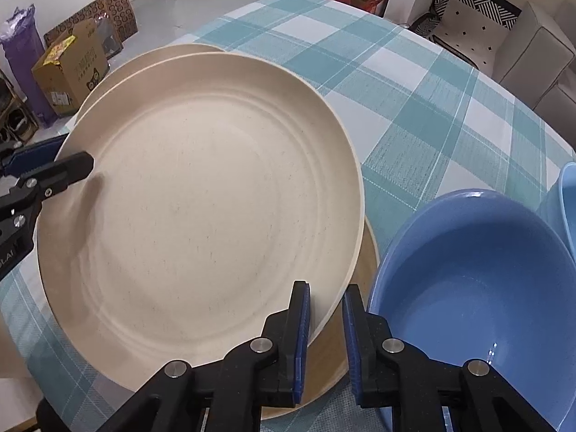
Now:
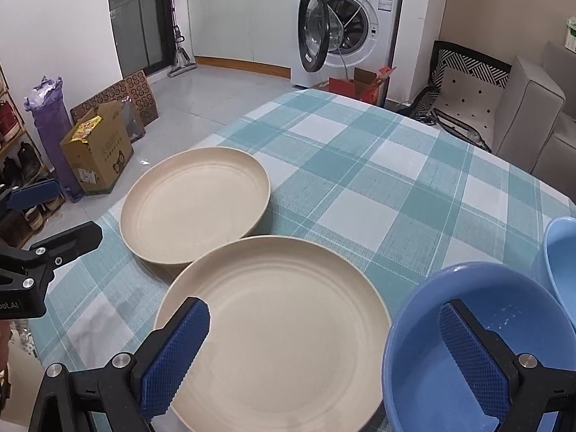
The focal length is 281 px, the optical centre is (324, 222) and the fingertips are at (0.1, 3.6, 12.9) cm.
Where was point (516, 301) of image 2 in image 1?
[527, 245]
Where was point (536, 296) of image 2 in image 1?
[547, 243]
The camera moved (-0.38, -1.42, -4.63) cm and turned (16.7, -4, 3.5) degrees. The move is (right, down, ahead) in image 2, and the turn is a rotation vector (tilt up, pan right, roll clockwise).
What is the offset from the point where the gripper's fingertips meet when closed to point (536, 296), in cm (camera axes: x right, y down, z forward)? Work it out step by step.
Same point in image 1: (547, 243)
Lens distortion: noticeable, but triangulation still works here
Corrected for the turn = (547, 243) rotated by (-16.7, 4, -3.5) degrees = (600, 317)
Disparity in x = 600 - 536 = 64 px
Pixels from centre = 600 - 324 = 276 px
Depth = (focal length * move right - pixels from centre * move ahead) / disparity = (281 * (-0.38) - 276 * (-4.63)) / 64 = (-106.78 - (-1277.88)) / 64 = 1171.1 / 64 = 18.3 cm
Right of the camera ~ 18.1 cm
Down from the camera ~ 6.4 cm
Offset = (right, down, depth) - fingertips = (18.1, 6.4, 18.3) - (0.1, 3.6, 12.9) = (18.0, 2.8, 5.4) cm
Would closing now pinch that exact spot? no
